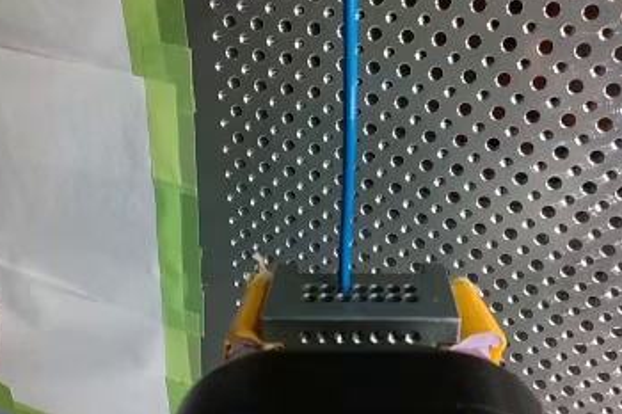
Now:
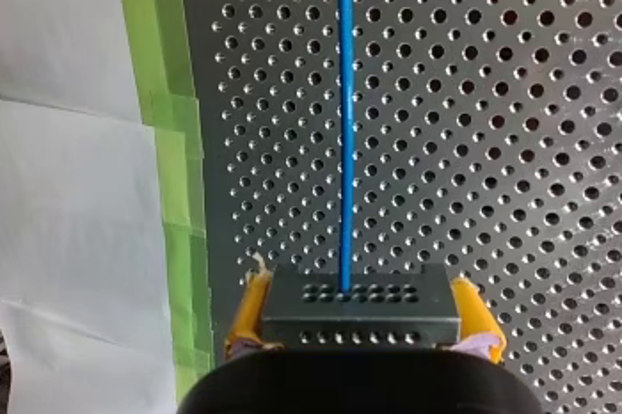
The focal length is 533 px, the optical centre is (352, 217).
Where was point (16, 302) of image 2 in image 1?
[3, 260]
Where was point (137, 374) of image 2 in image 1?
[126, 334]
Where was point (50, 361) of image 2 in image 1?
[37, 320]
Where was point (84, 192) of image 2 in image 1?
[71, 146]
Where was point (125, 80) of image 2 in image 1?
[114, 27]
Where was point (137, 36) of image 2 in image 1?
out of view
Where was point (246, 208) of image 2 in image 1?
[239, 166]
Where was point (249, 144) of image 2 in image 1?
[244, 98]
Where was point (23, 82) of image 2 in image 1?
[9, 28]
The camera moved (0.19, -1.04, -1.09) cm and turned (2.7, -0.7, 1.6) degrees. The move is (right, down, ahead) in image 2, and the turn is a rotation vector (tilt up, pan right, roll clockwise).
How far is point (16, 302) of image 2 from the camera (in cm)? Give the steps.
Same point in image 1: (3, 260)
Lens distortion: small
With the camera's turn undone = (3, 260) rotated by (-2.7, 0.7, -1.6) degrees = (12, 295)
Shift in y = 295 - 302 = -7 px, too small to triangulate
Depth by eye: about 59.2 cm
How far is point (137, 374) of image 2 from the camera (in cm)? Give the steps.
Same point in image 1: (126, 334)
Lens distortion: small
With the camera's turn undone = (126, 334) rotated by (-2.7, 0.7, -1.6) degrees = (135, 366)
Shift in y = 366 - 374 = -8 px, too small to triangulate
Depth by eye: about 54.3 cm
